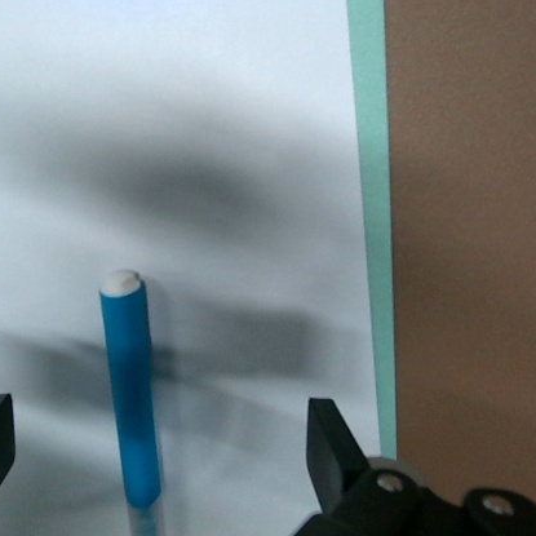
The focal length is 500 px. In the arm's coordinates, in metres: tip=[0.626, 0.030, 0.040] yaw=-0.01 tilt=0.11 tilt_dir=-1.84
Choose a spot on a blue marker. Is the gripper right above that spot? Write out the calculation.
Blue marker: at (132, 391)
Going straight down, the gripper lands at: (173, 352)
Error right in the picture ≈ -0.016 m
Error up in the picture ≈ -0.010 m
Picture right, in the arm's axes = (cos(yaw), sin(yaw)) = (cos(-0.01), sin(-0.01)) = (1.000, -0.010)
Picture up, in the arm's axes = (-sin(yaw), cos(yaw)) = (0.010, 1.000)
Move = error right · picture right + error up · picture up = -0.016 · (1.000, -0.010) + (-0.010) · (0.010, 1.000) = (-0.016, -0.010) m
Goal = tip + move = (0.626, 0.030) + (-0.016, -0.010) = (0.610, 0.020) m
Length of the move = √((-0.016)² + (-0.010)²) = 0.019 m
Lined up (within 0.02 m)? 0.019 < 0.02, so yes
